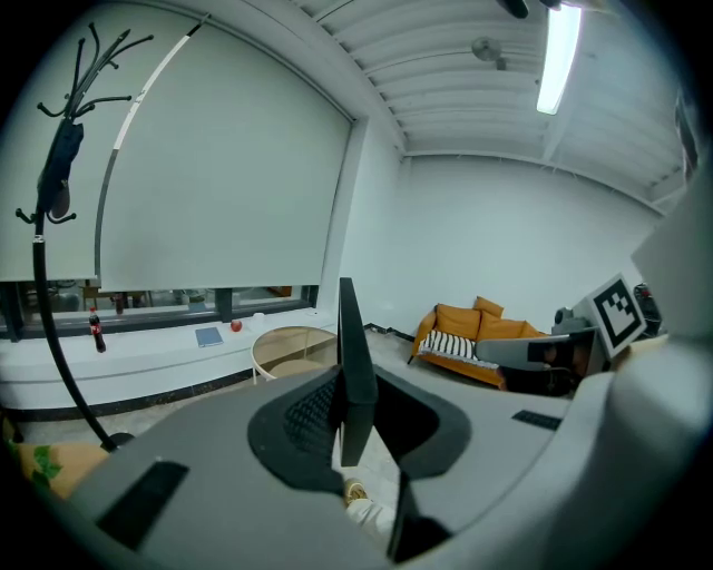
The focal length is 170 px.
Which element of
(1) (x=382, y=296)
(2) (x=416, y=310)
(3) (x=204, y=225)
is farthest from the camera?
(1) (x=382, y=296)

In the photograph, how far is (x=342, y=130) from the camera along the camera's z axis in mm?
1394

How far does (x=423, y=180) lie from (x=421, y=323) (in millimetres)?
1951

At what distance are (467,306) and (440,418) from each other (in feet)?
7.607

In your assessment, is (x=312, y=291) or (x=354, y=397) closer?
(x=354, y=397)

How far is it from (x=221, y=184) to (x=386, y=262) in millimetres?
2098

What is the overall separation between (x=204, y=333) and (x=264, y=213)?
922 millimetres

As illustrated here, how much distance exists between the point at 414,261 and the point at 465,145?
176.0cm

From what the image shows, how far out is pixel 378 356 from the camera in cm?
179.0

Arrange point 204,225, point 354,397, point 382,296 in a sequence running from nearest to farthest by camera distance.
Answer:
point 354,397, point 204,225, point 382,296

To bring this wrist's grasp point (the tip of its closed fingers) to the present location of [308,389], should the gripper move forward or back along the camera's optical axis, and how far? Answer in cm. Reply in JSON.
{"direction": "back", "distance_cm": 3.8}

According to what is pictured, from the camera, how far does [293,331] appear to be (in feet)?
3.817

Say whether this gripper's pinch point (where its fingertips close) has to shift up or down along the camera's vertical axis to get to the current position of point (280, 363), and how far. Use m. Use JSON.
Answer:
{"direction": "down", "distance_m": 0.514}

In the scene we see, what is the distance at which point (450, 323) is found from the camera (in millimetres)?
1778

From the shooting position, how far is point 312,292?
1.818 metres

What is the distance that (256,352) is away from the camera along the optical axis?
0.862 meters

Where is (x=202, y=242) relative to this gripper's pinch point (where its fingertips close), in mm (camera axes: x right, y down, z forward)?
(-936, -314, 679)

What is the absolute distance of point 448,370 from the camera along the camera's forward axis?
1.577 m

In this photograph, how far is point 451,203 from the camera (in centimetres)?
191.6

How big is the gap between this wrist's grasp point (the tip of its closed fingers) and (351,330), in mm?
26

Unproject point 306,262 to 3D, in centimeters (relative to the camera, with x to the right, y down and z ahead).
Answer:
(-45.8, -21.5, 152.1)

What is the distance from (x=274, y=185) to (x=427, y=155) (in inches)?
87.88

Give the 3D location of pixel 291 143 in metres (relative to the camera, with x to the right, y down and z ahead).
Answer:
(-0.514, -1.131, 1.050)

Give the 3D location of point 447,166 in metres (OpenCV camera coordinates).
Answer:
(1.266, -1.659, 1.888)

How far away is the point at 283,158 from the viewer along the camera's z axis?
3.444ft

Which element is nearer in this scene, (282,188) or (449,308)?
(282,188)

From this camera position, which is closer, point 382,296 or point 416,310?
point 416,310
